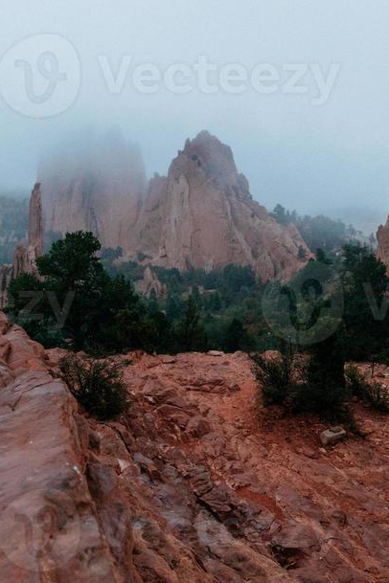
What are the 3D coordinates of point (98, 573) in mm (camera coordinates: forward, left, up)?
(2046, 466, -1382)

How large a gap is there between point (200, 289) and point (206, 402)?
61202mm

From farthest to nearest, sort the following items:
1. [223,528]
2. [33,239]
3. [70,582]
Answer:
[33,239], [223,528], [70,582]

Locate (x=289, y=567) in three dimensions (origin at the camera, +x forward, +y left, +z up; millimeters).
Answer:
(4531, -1058, -3062)

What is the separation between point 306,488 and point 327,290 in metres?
39.6

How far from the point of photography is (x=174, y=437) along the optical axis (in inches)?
287

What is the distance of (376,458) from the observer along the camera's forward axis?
6.96 m

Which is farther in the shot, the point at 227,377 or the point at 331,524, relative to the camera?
the point at 227,377

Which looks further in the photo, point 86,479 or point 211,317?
point 211,317

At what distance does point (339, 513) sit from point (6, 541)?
15.2 feet

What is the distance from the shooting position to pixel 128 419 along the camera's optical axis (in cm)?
720

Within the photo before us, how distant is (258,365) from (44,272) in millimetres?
13112

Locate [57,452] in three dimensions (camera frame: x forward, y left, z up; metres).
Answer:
(2.81, 0.89, -1.06)

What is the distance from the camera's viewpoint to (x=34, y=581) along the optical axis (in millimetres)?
1975

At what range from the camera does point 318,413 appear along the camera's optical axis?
8.40 metres

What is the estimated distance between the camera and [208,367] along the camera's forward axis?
12.0 m

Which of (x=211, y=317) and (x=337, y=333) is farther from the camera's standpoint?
(x=211, y=317)

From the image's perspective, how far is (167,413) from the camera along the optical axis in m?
8.05

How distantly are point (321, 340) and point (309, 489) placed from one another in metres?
4.00

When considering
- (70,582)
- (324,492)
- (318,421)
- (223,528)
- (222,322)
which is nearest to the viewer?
(70,582)

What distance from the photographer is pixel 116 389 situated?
7.28 metres

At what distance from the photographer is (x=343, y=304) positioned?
25717 millimetres

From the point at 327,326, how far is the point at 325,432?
124 inches
